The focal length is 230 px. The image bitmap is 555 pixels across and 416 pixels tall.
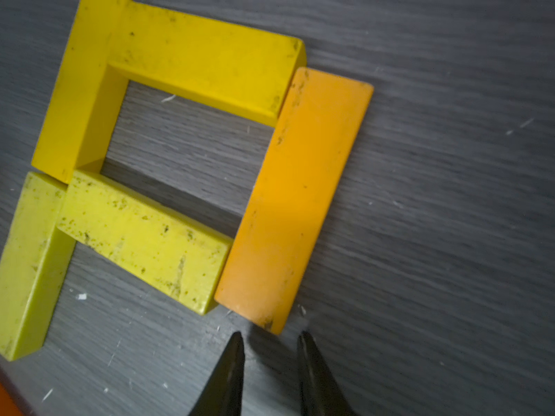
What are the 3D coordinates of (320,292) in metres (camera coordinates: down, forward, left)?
(0.032, 0.096, -0.018)

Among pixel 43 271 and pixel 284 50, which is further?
pixel 43 271

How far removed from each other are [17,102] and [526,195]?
10.68 inches

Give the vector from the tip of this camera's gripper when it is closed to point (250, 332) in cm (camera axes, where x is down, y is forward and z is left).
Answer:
(0.0, 0.8, 1.2)

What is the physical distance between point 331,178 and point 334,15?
7.1 cm

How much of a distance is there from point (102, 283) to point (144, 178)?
2.28 inches

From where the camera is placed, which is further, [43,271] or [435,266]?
[43,271]

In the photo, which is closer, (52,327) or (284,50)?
(284,50)

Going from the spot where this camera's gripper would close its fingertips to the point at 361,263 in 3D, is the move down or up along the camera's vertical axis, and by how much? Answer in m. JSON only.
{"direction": "up", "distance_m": 0.031}

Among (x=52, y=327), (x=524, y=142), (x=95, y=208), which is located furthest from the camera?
(x=52, y=327)

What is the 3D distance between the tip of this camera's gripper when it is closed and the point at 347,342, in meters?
0.03

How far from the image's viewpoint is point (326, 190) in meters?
0.08

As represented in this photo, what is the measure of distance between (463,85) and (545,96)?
2.5cm

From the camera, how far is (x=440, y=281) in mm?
86

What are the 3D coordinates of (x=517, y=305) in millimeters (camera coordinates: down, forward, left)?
(31, 80, -82)

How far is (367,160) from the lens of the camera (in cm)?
9.5

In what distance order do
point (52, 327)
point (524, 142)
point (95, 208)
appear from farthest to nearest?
point (52, 327) > point (95, 208) > point (524, 142)

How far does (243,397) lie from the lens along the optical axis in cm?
10.1

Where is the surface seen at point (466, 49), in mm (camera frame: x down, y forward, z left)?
(-56, 88, -72)

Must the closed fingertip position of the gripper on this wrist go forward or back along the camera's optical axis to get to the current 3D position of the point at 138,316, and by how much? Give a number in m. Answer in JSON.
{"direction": "forward", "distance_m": 0.023}

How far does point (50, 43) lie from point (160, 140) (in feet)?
0.35

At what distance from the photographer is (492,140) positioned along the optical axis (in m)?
0.08

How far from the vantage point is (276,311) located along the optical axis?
8.5cm

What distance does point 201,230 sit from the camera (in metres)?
0.10

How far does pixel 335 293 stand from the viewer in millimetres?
95

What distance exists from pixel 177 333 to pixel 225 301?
4.2cm

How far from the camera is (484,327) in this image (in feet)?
0.27
